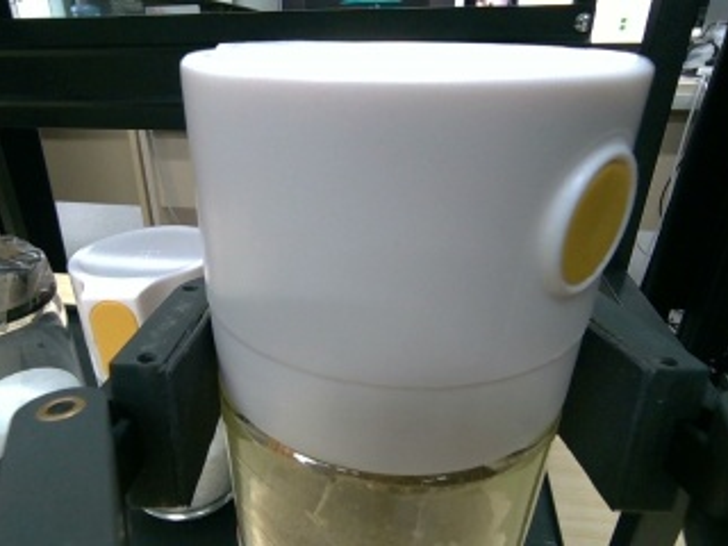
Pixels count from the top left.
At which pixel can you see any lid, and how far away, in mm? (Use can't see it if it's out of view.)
x=399, y=228, 43 mm
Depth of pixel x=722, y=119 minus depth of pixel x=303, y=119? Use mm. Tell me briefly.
Pixel x=722, y=119 sits 1050 mm further back.
